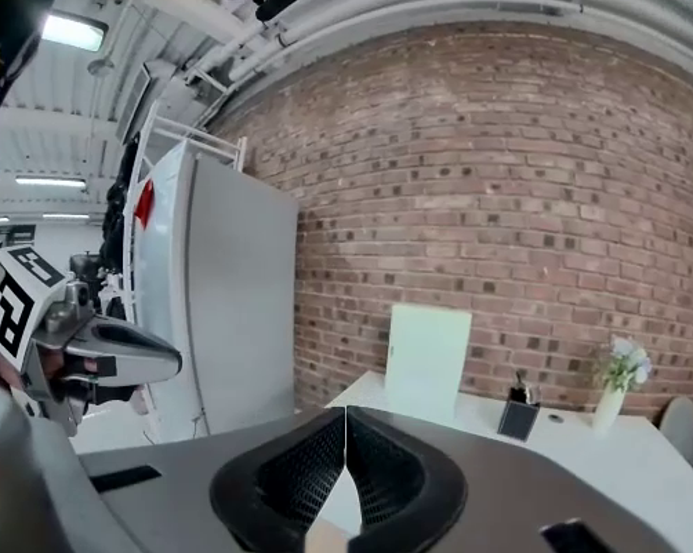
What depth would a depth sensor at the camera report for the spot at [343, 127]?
88.5 cm
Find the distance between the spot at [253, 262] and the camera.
72.3 cm
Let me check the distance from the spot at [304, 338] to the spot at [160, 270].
69.0 cm
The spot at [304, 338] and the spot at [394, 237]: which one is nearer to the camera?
the spot at [394, 237]
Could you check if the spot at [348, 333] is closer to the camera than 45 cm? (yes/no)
no
